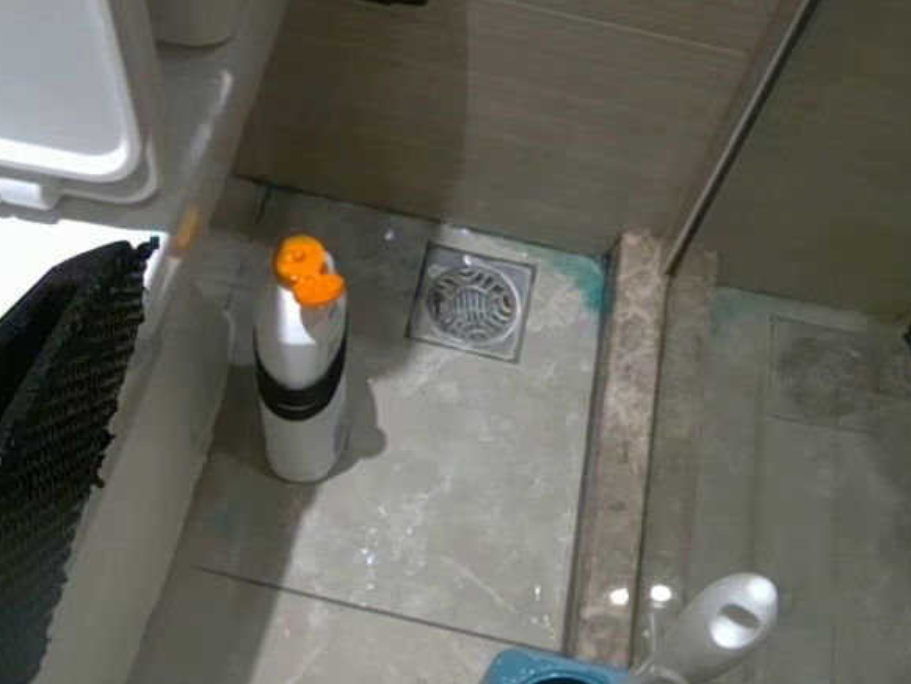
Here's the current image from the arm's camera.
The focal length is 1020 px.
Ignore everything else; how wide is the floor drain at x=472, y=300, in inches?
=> The true width of the floor drain at x=472, y=300 is 3.9 in.
